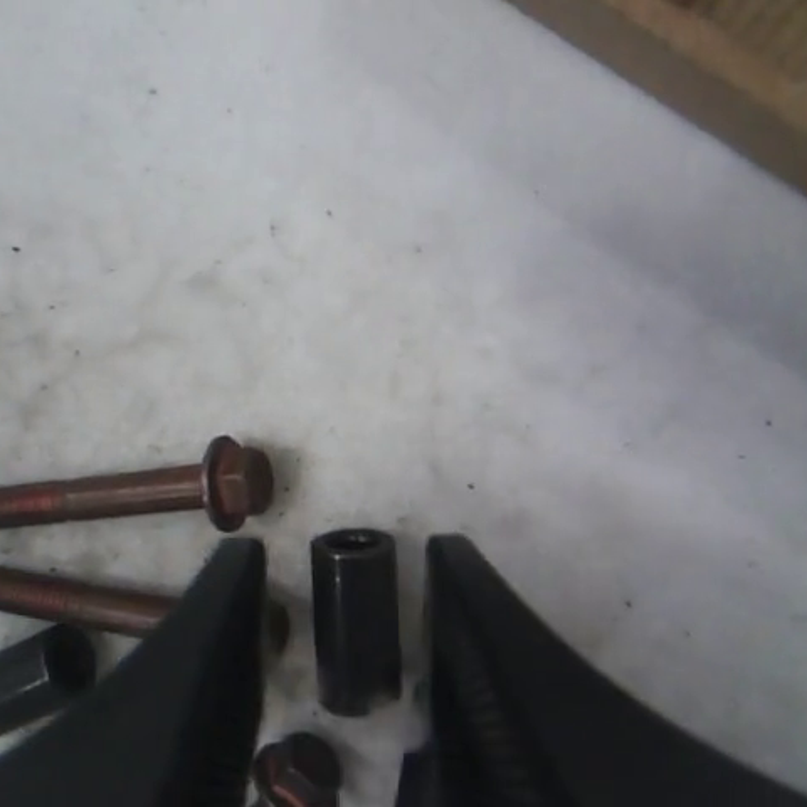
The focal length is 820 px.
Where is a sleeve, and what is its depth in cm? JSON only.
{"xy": [357, 631], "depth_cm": 16.4}
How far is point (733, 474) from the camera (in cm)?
16.3
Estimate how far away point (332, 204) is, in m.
0.175
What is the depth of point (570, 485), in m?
0.169
